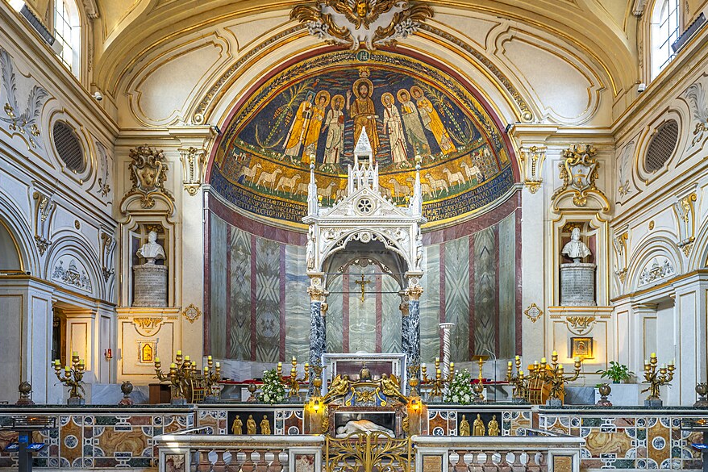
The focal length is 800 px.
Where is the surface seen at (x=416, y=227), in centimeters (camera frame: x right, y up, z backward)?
(172, 22, -2200)

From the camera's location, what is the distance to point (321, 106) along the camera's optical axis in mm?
26373

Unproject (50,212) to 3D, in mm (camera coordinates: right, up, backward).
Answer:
(-6917, 532, -18268)

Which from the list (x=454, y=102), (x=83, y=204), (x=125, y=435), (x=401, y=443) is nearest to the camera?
(x=401, y=443)

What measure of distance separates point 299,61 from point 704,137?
473 inches

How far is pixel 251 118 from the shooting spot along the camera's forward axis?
24813 mm

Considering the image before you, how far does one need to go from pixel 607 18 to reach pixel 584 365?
940cm

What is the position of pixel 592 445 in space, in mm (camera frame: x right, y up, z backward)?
(4182, -3680, -13997)

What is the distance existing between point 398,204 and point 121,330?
33.9ft

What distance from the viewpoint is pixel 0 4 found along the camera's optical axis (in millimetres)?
15412

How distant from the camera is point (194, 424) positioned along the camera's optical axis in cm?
1552

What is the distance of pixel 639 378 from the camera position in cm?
2041

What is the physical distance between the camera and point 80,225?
2014cm

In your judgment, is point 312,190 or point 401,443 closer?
point 401,443

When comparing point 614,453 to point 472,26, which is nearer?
point 614,453

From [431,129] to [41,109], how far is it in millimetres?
12690

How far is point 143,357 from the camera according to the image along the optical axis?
2220 cm

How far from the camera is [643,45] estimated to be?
21000mm

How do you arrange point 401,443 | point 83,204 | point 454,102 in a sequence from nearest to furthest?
point 401,443 < point 83,204 < point 454,102

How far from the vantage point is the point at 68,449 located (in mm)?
14206

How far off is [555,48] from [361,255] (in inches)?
335

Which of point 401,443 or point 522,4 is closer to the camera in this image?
point 401,443

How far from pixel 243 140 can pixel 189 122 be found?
2470mm
